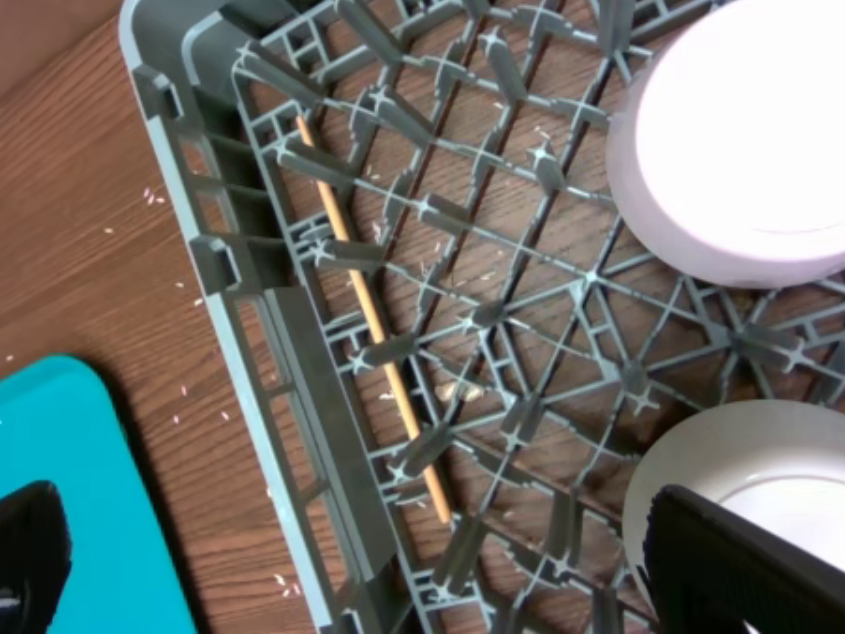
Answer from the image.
> If the hand sits mid-frame, which side of it, left or right, has more room to spare because of the grey dish rack at <229, 158>?
Right
> Right or left: which direction should I push the grey dish rack at <229, 158> to close its gap with the photo's centre line?
Right
